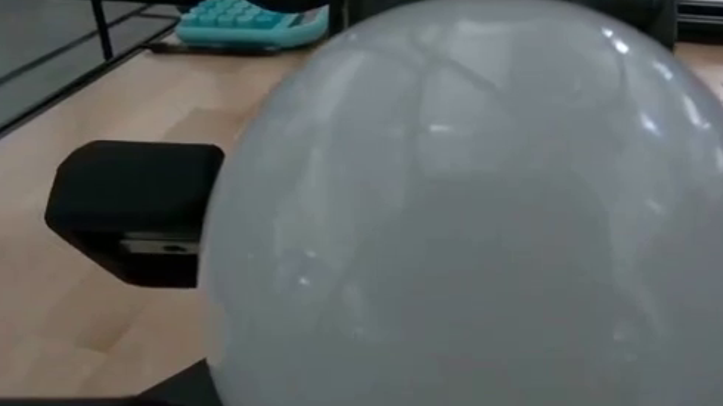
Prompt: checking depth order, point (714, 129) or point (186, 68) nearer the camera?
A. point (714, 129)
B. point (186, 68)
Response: A. point (714, 129)

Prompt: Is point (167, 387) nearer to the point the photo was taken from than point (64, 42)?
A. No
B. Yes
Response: B. Yes

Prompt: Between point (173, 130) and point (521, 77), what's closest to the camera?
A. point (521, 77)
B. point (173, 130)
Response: A. point (521, 77)

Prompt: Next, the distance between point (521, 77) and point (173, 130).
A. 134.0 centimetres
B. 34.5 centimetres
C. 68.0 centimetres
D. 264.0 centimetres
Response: B. 34.5 centimetres

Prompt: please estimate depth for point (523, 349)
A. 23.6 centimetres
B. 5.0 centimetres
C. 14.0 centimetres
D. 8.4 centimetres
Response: B. 5.0 centimetres

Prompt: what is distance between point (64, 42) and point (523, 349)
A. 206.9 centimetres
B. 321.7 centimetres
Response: B. 321.7 centimetres

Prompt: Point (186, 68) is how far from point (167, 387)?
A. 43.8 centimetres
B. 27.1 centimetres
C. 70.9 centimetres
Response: A. 43.8 centimetres

